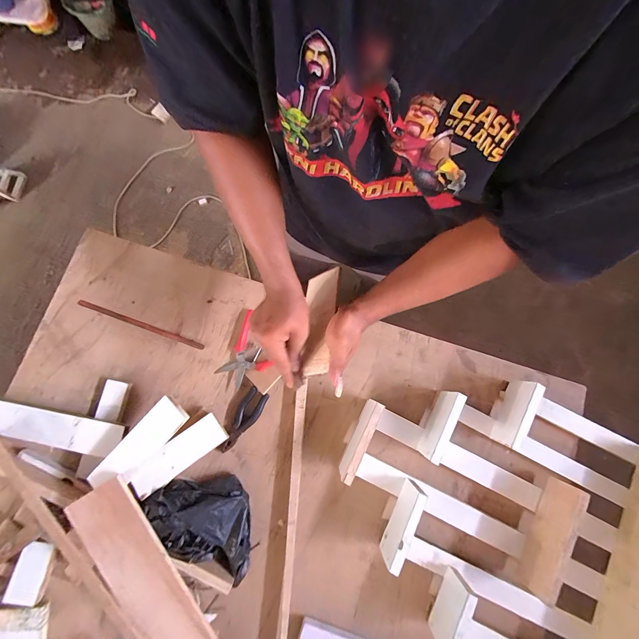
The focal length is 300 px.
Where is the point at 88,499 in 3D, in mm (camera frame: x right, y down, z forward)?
(-418, 325, 546)

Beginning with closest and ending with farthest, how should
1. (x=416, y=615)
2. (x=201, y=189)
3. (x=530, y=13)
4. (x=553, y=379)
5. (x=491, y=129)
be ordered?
(x=530, y=13), (x=491, y=129), (x=416, y=615), (x=553, y=379), (x=201, y=189)

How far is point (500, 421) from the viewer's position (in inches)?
24.39

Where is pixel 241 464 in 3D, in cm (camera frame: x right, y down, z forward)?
(-16.2, 30.2, 63.0)

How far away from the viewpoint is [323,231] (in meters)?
0.46

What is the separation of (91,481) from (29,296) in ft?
4.32

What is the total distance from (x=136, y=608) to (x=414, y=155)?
0.82 meters

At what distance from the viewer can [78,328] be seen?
66.9 cm

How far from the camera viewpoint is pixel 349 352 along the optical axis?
0.43 meters

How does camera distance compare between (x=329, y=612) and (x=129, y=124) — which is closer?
(x=329, y=612)

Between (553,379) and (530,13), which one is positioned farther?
(553,379)

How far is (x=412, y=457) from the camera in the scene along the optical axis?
2.120 feet

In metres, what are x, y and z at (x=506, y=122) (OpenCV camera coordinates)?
(0.132, -0.139, 0.213)

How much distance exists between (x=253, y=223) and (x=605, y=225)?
381mm

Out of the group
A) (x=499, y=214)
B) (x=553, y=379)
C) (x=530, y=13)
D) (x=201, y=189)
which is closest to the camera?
(x=530, y=13)

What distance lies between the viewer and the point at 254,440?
25.25 inches

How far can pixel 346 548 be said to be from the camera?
0.61m

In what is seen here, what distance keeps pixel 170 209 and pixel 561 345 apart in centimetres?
193.9

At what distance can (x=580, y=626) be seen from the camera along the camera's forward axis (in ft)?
1.89

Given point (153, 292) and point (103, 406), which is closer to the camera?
point (103, 406)

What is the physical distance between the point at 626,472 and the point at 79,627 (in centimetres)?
111.4

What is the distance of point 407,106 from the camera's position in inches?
9.41

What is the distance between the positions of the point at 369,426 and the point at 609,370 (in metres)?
1.36
